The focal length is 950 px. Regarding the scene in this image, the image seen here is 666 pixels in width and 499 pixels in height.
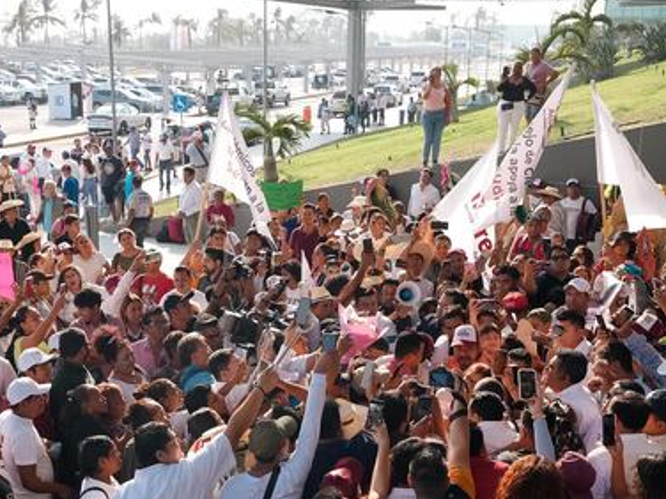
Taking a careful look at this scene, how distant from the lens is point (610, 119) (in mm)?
8854

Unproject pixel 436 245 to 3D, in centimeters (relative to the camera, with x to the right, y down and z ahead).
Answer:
(109, -5, 993)

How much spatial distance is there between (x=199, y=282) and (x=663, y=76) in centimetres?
1576

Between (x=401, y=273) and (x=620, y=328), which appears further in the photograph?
(x=401, y=273)

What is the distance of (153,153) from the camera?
110 ft

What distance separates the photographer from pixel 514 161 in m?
9.18

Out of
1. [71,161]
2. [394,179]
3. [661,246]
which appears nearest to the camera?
[661,246]

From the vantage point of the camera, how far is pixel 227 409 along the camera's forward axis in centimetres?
613

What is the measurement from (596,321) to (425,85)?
32.7ft

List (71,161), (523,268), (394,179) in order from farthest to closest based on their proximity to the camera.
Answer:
1. (71,161)
2. (394,179)
3. (523,268)

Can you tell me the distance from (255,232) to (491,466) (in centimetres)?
653

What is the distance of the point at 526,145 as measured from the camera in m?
9.17

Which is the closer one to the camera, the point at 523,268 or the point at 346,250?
the point at 523,268

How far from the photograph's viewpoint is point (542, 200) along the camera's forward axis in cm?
1256

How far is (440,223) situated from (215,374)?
5.79m

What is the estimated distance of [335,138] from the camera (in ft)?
112

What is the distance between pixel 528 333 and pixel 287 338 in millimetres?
2463

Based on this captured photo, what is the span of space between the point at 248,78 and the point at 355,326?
240 feet

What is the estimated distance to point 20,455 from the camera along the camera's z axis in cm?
542

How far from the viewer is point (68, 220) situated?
11246 mm

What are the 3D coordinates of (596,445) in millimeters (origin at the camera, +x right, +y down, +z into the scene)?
(1448, 1076, 5141)

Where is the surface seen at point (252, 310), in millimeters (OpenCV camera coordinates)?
(-749, 573, 8925)

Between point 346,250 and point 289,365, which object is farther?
point 346,250
